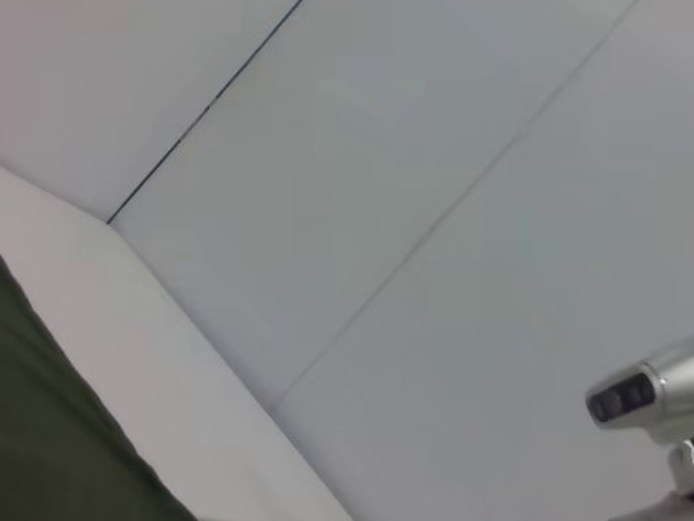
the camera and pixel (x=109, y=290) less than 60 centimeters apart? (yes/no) no
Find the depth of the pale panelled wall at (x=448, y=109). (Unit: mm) 1064 millimeters or so.
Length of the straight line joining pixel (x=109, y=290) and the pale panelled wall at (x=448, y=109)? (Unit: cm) Roughly 45.4 centimeters.
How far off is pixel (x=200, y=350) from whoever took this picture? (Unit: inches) About 41.4 inches.
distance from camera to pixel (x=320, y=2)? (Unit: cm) Roughly 117.3 centimeters from the viewpoint.
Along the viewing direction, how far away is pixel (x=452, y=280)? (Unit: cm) Looks like 100.6 centimeters.
